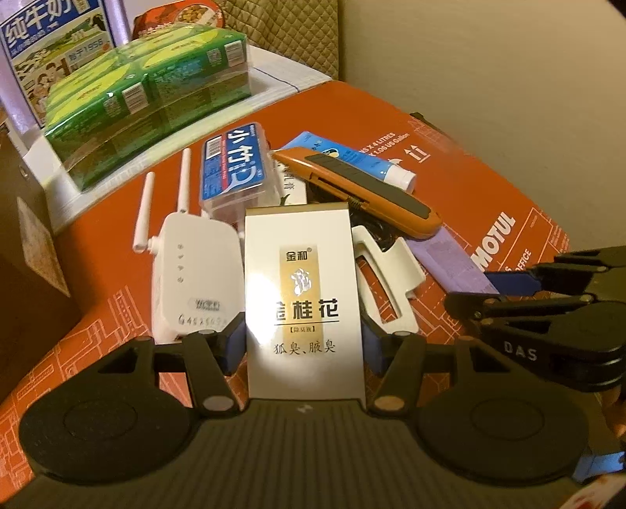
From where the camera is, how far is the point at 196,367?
0.075m

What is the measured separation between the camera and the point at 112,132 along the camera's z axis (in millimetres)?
257

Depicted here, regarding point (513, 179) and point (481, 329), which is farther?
point (513, 179)

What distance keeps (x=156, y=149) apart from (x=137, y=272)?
0.167 meters

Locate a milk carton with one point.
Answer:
(54,51)

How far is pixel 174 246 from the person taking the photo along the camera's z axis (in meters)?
0.170

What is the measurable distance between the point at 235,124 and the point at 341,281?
276 millimetres

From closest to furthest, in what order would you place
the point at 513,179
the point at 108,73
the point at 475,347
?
the point at 475,347
the point at 108,73
the point at 513,179

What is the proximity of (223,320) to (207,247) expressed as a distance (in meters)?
0.050

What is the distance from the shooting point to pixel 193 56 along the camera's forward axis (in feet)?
0.874

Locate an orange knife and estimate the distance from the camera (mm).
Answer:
(360, 192), 215 mm

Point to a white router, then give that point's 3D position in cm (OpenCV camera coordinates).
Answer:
[191,270], at (-6.8, 1.3, 16.7)

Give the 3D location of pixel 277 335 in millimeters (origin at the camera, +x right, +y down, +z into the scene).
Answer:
(-13, 41, 135)

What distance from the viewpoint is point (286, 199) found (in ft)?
0.744

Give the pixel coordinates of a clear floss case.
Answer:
(234, 168)

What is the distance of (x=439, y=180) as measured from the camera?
27.5 cm

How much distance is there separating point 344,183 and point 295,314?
0.384 ft

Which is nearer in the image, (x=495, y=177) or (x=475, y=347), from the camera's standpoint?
(x=475, y=347)

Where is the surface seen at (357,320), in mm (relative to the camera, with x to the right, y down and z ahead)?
(25, 34, 136)

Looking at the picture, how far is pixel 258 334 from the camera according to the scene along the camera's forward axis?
0.136m

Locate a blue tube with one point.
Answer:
(352, 156)

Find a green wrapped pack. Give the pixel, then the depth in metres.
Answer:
(144, 98), 0.258 metres

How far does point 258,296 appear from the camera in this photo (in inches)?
5.56
